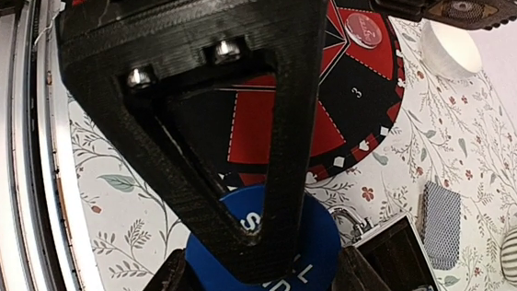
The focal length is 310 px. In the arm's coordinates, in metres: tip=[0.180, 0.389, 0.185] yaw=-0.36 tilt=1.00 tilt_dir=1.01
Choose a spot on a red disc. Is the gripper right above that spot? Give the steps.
Red disc: pixel (364, 31)
Where the gripper would land: (265, 263)
Offset right in the picture: about 0.211 m
Offset up in the picture: about 0.308 m
Picture right, in the arm's axes = (cos(yaw), sin(yaw)) = (cos(-0.36), sin(-0.36)) = (0.936, -0.352)
Picture up, in the arm's axes = (-sin(yaw), cos(yaw)) = (0.352, 0.936)
Move = offset right * picture right + offset up * picture up = 0.211 * (0.936, -0.352) + 0.308 * (0.352, 0.936) = (0.306, 0.214) m
Target = tip + move = (0.180, 0.389) + (0.306, 0.214) = (0.486, 0.603) m
Length of the move = sqrt(0.306^2 + 0.214^2) = 0.373 m
Lined up (within 0.02 m)? 0.373 >= 0.02, so no
